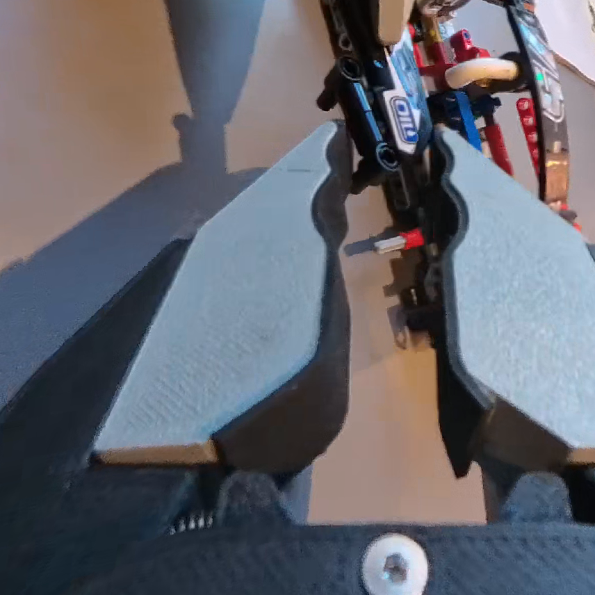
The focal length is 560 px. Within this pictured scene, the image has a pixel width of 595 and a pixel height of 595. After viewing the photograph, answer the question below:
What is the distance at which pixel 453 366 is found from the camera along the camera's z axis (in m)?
0.075

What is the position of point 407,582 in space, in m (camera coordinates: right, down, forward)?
(0.011, 0.025, 0.057)

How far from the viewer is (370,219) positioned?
23.0cm

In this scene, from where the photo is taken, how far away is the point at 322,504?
198 mm

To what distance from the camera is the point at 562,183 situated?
0.214m

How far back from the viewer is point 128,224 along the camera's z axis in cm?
16.8

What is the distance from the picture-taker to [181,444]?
0.235 ft

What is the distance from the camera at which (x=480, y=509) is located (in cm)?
24.9

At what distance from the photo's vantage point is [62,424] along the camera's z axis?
0.248 feet

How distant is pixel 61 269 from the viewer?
0.157 metres
